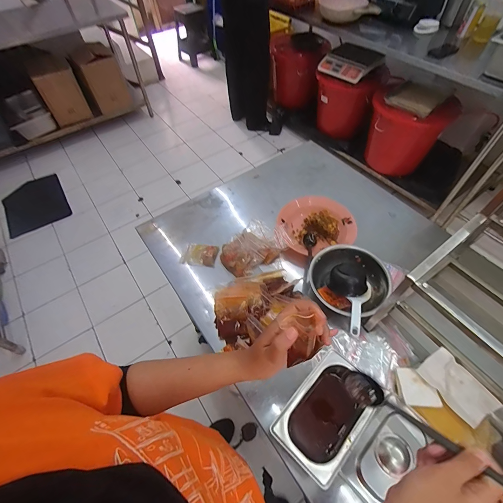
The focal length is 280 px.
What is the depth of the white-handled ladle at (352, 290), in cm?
61.3
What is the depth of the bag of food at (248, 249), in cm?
73.1
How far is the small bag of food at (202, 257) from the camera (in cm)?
75.0
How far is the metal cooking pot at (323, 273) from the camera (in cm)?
65.3
